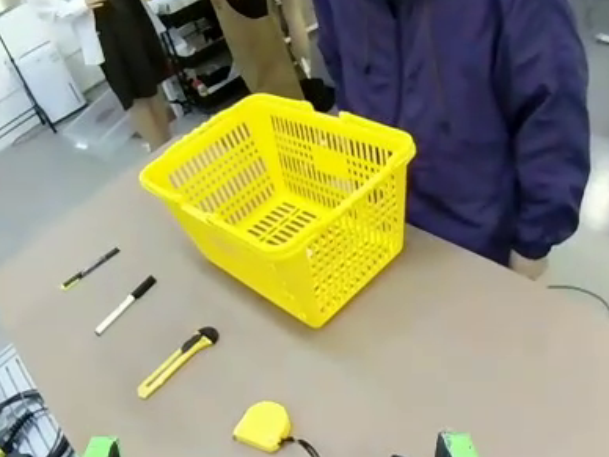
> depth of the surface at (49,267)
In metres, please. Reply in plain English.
From the lens, the surface at (49,267) is about 1.064 m away.
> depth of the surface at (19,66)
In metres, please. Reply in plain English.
From the lens, the surface at (19,66) is about 3.822 m away.
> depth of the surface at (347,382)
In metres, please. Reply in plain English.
From the lens, the surface at (347,382) is about 0.694 m away.
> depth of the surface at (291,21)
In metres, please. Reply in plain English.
From the lens, the surface at (291,21) is about 3.089 m away.
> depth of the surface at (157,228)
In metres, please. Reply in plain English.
From the lens, the surface at (157,228) is about 1.057 m away.
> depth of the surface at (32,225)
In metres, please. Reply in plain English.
From the lens, the surface at (32,225) is about 3.048 m away.
